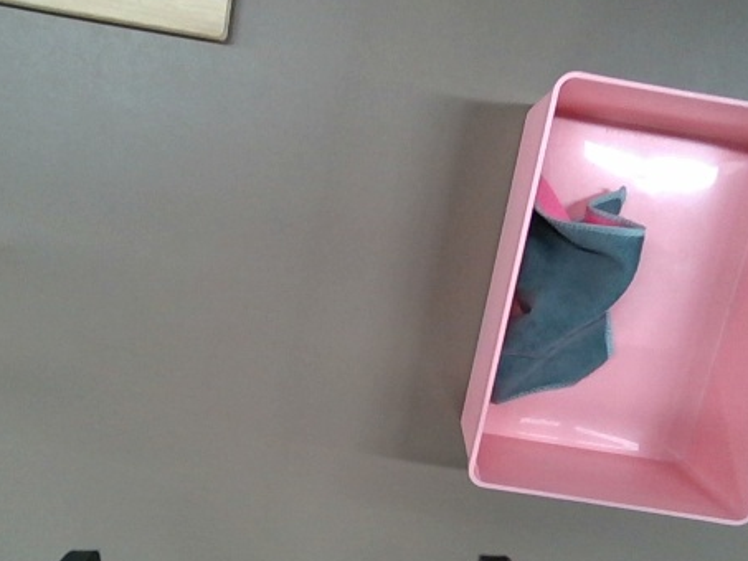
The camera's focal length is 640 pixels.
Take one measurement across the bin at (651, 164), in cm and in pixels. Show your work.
Real size ≈ 32.2 cm
Edges: (620, 507), (706, 96)
Size in pixels = sqrt((706 - 620)^2 + (507 - 96)^2) = 420 px
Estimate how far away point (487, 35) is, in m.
0.530
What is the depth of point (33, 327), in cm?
59.4
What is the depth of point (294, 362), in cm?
59.8
